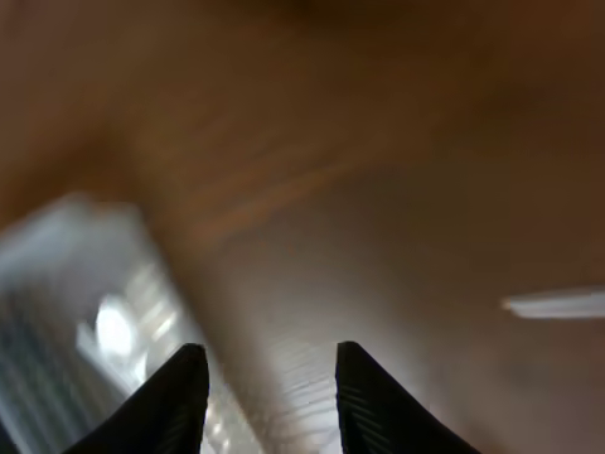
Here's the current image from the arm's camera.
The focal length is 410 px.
Prompt: Can you tell how far pixel [63, 112] is from the camera?
Response: About 0.328 meters

Prompt: Give me the direct distance from pixel [63, 112] to pixel [533, 201].
Response: About 0.382 meters

Prompt: How far into the scene is pixel [102, 134], counting from the camera?
Response: About 0.329 meters

Prompt: Estimate depth: pixel [40, 284].
Response: About 0.338 meters

Prompt: Does pixel [114, 204] lie beyond 0.2 meters of the camera?
Response: Yes

Prompt: depth from camera for pixel [572, 346]
Response: About 0.329 meters

